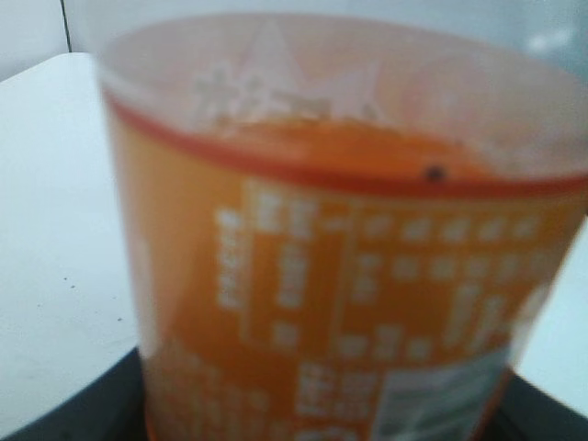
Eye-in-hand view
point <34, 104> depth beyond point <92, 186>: 0.116 m
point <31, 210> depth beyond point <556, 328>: 0.054 m
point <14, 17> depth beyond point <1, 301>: 0.289 m
